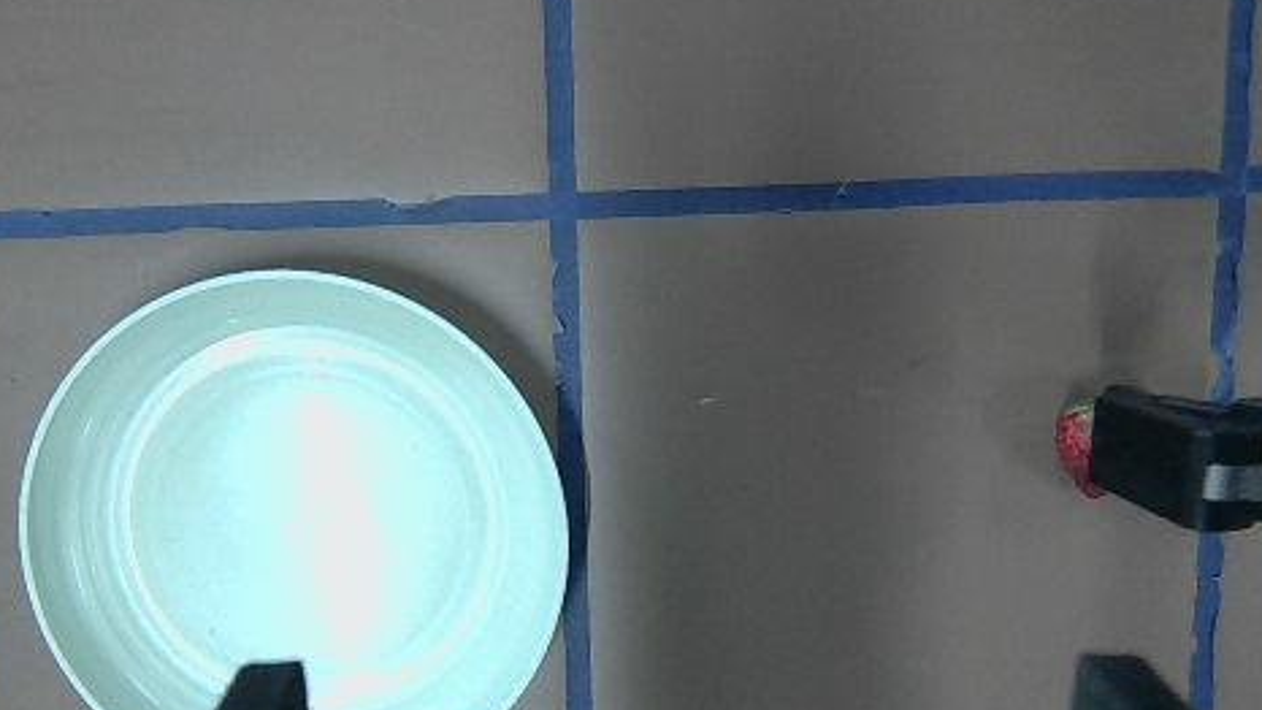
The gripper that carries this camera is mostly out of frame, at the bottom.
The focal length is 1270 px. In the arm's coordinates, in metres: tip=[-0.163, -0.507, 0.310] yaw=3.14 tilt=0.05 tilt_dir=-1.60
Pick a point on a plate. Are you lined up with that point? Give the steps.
Plate: pixel (283, 467)
Going straight down, the gripper lands at: (646, 366)
Offset right in the image ≈ -0.134 m
Offset up in the image ≈ -0.034 m
Image right, in the arm's axes = (cos(yaw), sin(yaw)) = (cos(3.14), sin(3.14)) = (-1.000, 0.002)
Image up, in the arm's axes = (-sin(yaw), cos(yaw)) = (-0.002, -1.000)
Move = offset right × image right + offset up × image up = -0.134 × (-1.000, 0.002) + (-0.034) × (-0.002, -1.000) = (0.134, 0.034) m
Goal = tip + move = (-0.163, -0.507) + (0.134, 0.034) = (-0.029, -0.473) m
Length of the move = √(0.134² + 0.034²) = 0.138 m
Lined up (within 0.02 m)? 0.138 ≥ 0.02, so no
